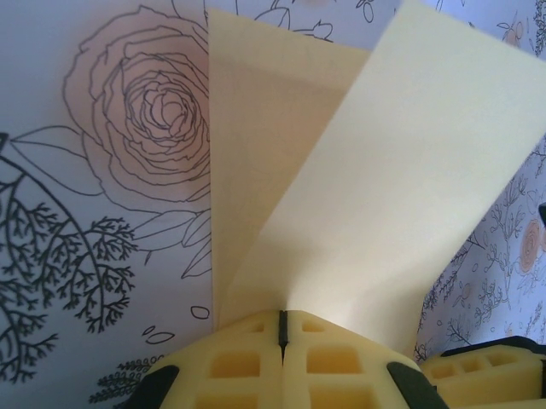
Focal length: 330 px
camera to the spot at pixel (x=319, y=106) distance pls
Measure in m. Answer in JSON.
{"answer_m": 0.094}
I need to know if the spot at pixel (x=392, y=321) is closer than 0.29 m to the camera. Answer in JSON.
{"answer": true}
